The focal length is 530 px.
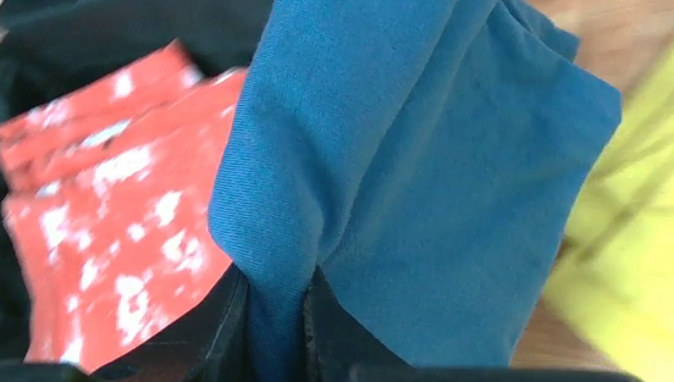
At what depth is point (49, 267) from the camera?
0.43 metres

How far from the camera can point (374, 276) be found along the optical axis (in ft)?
0.55

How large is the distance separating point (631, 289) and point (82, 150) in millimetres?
390

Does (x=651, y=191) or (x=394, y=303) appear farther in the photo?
(x=651, y=191)

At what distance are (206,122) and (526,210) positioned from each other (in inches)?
8.64

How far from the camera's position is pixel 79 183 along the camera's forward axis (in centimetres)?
41.4

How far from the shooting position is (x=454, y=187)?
197mm

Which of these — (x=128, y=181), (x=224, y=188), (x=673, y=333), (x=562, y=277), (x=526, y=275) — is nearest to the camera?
(x=224, y=188)

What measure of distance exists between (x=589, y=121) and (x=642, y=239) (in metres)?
0.07

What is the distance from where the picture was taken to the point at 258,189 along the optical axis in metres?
0.11

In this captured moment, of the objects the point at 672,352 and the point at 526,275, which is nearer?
the point at 526,275

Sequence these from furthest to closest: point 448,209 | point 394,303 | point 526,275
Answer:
point 526,275
point 448,209
point 394,303

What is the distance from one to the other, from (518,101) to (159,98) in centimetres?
26.8

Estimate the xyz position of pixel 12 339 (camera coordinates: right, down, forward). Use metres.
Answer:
(-0.303, 0.139, 0.464)

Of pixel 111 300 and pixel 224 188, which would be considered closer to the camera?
pixel 224 188

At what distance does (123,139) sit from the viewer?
39.3 centimetres

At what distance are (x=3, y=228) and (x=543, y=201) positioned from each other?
0.46 metres

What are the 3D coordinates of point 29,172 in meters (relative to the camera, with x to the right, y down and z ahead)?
(-0.264, -0.016, 0.432)

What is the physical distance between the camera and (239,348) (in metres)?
0.10

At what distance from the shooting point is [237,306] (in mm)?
103

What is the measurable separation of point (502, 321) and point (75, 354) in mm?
353

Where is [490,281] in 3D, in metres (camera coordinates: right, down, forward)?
(0.058, 0.035, 0.206)

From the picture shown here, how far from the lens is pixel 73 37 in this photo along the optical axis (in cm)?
38.4
